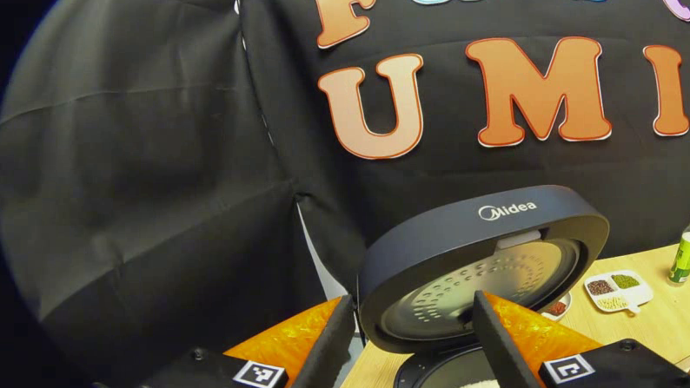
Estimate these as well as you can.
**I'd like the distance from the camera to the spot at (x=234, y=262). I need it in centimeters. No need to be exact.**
Approximately 72 cm.

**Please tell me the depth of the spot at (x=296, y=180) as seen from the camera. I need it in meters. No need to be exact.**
That's 1.01 m.

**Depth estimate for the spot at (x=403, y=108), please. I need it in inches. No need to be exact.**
It's roughly 29 in from the lens.

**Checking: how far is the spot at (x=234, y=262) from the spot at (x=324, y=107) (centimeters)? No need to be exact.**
About 61 cm.

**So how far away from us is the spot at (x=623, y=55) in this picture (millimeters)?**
Close to 354 mm.

